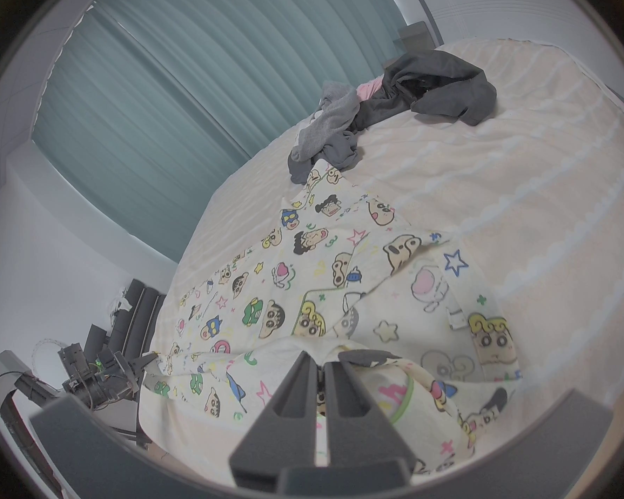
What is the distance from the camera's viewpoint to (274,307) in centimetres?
23.9

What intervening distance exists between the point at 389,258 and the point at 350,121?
0.364m

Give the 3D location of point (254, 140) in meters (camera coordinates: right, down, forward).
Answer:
(-0.448, -0.844, 1.254)

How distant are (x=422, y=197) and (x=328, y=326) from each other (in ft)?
0.638

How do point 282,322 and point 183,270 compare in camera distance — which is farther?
point 183,270

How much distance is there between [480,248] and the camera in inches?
5.25

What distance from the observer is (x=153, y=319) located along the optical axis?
4.590 ft

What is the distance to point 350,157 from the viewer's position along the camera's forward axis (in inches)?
12.67

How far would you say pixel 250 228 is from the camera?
0.448 metres

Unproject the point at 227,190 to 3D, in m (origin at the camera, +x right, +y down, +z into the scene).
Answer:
(-0.474, -0.330, 0.944)

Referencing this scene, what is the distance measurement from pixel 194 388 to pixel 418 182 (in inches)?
17.59

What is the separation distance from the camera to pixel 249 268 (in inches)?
13.28

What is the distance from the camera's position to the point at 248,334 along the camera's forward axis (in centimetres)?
24.4

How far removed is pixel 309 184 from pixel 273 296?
0.223 metres

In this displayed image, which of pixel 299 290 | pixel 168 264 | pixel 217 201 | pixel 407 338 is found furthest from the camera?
pixel 168 264

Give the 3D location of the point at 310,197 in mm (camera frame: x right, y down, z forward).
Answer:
(-3, -98, 338)

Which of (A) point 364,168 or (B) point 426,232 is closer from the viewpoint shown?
(B) point 426,232

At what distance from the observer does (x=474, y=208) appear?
15.5 centimetres

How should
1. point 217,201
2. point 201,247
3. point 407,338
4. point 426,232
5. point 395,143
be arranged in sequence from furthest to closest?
point 217,201, point 201,247, point 395,143, point 426,232, point 407,338

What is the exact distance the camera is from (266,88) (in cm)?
99.3

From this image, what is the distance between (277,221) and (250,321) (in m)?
0.209

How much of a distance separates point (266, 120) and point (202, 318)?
1379 millimetres

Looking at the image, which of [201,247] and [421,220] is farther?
[201,247]
